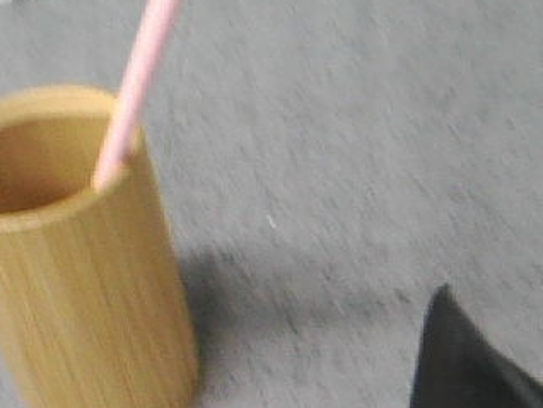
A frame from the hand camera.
Of the two, the thin pale pink chopstick at pixel (142, 60) and the spot at pixel (473, 19), the one nearest the camera is the thin pale pink chopstick at pixel (142, 60).
From the viewpoint of this photo, the spot at pixel (373, 94) is 52.2 centimeters away.
When the spot at pixel (204, 91) and the spot at pixel (323, 273) are compared by distance to the camera, the closer is the spot at pixel (323, 273).
The picture puts the spot at pixel (238, 64) at a depth of 56.8 centimeters.
Measured from the camera, the spot at pixel (181, 210) is 46.2 centimeters away.
